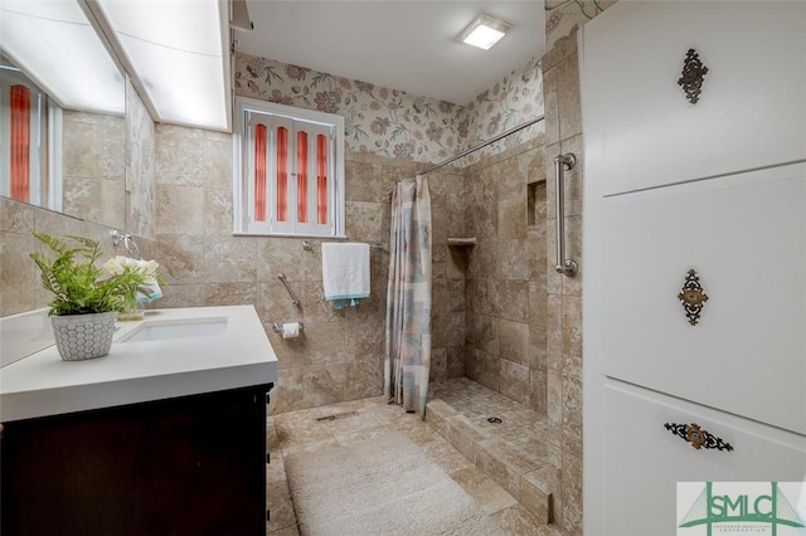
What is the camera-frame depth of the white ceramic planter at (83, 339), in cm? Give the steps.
Edge pixels: (52, 329), (116, 329)
Actual span across the line of sight ~ 14.7 cm
Span in the image = 116 - 52 = 64 px
Focal length ~ 330 px
Depth = focal length * actual span / span in the image = 330 * 14.7 / 64 = 75.8 cm
